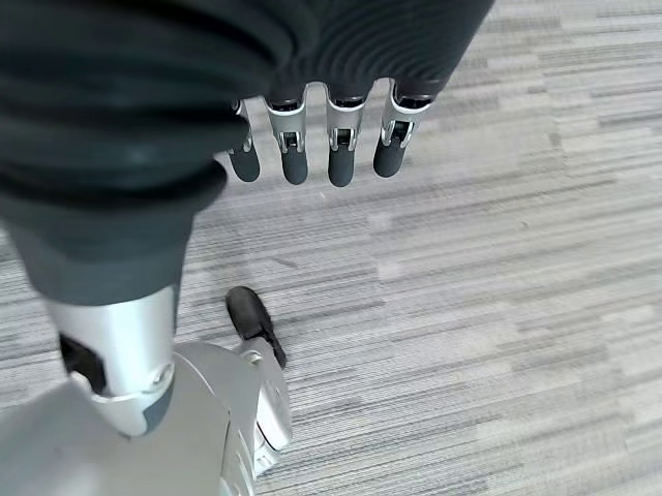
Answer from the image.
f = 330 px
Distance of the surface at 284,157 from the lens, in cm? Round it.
17
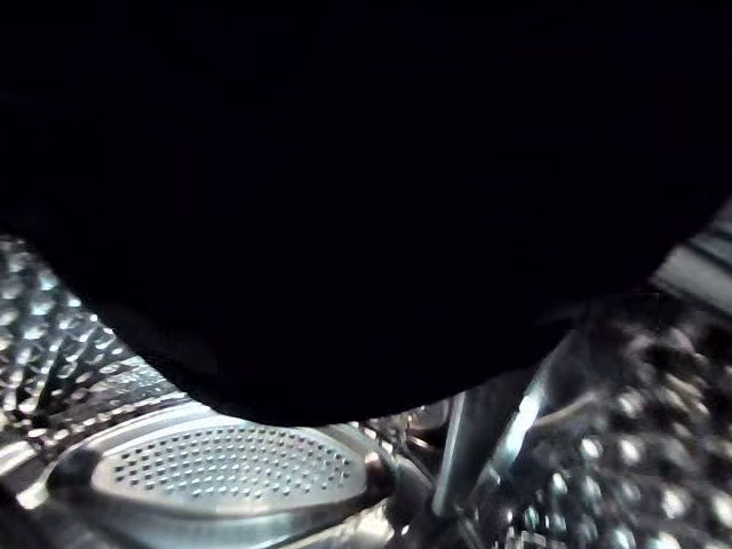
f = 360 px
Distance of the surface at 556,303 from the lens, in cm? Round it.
8
